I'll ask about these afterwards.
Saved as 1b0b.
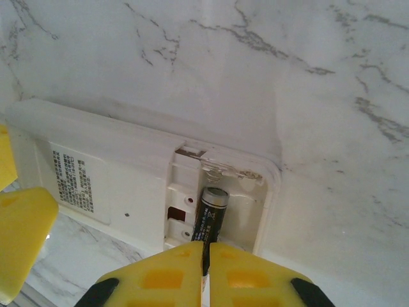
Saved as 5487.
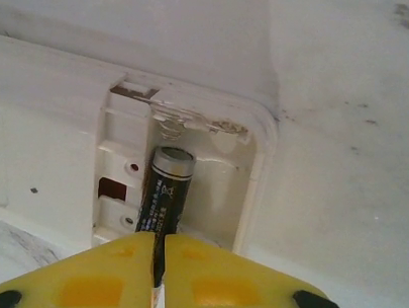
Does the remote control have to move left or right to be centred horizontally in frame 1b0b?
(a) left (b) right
b
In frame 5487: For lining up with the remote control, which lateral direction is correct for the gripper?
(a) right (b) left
b
